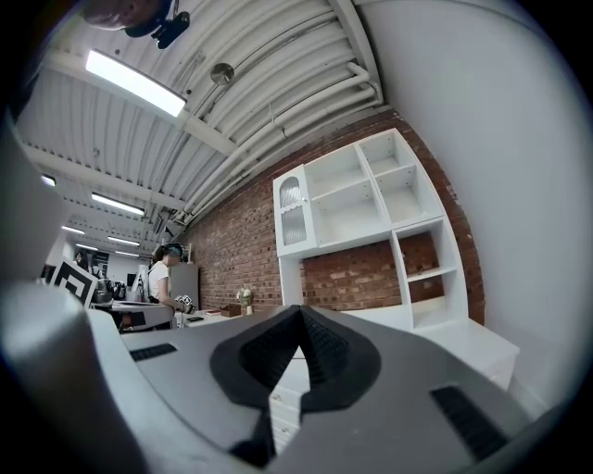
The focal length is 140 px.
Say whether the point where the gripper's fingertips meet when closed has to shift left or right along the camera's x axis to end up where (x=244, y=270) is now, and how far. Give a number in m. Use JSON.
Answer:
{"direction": "left", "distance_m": 0.623}

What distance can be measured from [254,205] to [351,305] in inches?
59.13

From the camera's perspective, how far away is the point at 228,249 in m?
1.793

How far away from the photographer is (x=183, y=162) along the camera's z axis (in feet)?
5.449

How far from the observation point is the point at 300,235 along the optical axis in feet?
2.814

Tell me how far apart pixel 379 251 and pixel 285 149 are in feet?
4.750

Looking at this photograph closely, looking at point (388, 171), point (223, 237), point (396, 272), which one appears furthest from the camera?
point (223, 237)

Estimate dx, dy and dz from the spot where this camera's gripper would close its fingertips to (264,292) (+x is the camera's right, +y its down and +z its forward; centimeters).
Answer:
(-33.2, 49.8, 121.0)

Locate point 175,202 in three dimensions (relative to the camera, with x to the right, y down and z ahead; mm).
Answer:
(-2595, -732, 2343)

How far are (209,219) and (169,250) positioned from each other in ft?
4.731

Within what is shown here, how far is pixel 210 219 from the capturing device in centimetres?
229.3

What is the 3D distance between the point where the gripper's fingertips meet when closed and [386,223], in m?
0.694

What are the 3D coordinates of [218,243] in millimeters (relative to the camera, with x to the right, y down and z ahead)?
(-1234, 94, 1972)

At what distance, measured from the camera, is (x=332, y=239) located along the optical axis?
99.8cm

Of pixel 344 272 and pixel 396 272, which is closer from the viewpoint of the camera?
pixel 396 272

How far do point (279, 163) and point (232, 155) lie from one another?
577mm

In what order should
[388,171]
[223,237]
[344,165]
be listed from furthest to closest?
[223,237], [344,165], [388,171]

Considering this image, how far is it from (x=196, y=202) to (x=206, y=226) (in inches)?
18.95

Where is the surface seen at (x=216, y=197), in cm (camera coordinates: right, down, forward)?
(-131.6, -63.0, 200.6)

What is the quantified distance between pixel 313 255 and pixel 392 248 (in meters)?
0.521

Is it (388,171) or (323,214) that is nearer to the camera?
(388,171)

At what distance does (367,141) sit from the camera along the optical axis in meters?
0.759

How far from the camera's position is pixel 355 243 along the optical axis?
80.9 centimetres

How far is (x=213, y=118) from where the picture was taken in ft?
3.897

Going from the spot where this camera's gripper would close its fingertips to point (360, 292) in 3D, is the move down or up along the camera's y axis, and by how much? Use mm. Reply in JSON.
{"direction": "down", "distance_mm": 327}

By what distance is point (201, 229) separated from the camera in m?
2.459
